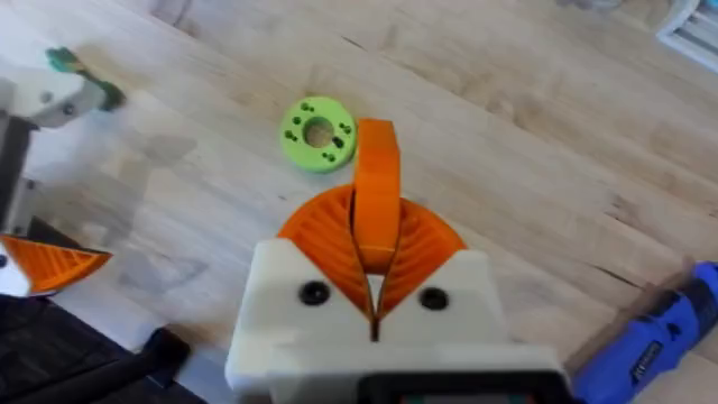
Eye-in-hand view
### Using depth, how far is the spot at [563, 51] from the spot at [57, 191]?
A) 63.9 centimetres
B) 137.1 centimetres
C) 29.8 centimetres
A

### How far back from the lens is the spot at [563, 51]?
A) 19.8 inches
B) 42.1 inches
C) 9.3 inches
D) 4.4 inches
A

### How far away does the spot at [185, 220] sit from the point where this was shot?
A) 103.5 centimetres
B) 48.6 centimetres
B

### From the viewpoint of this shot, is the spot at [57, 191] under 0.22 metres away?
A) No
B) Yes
A

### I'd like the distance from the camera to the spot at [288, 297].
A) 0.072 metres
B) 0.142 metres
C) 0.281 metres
B

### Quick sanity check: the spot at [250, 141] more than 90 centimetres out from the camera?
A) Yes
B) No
B

